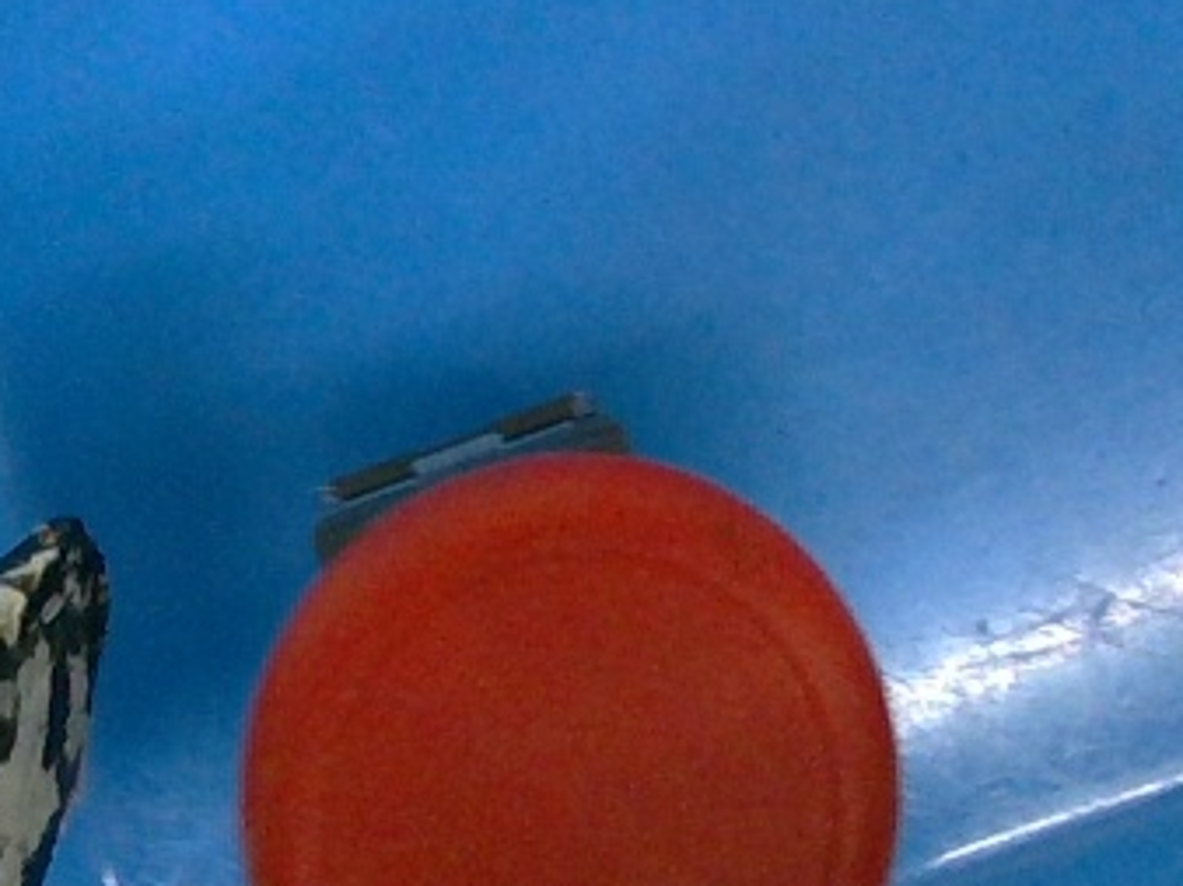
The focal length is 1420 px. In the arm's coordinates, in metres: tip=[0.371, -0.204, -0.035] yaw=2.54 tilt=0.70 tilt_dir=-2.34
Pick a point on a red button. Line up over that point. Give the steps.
Red button: at (572, 754)
Going straight down, the gripper lands at: (710, 574)
Error right in the picture: about -0.012 m
Error up in the picture: about -0.007 m
Picture right, in the arm's axes = (cos(yaw), sin(yaw)) = (cos(2.54), sin(2.54)) = (-0.824, 0.566)
Picture up, in the arm's axes = (-sin(yaw), cos(yaw)) = (-0.566, -0.824)
Move = error right * picture right + error up * picture up = -0.012 * (-0.824, 0.566) + (-0.007) * (-0.566, -0.824) = (0.014, -0.001) m
Target = tip + move = (0.371, -0.204) + (0.014, -0.001) = (0.385, -0.205) m
Length of the move = sqrt(0.014^2 + (-0.001)^2) = 0.014 m
Lined up to begin with (within 0.02 m)? 0.014 < 0.02, so yes
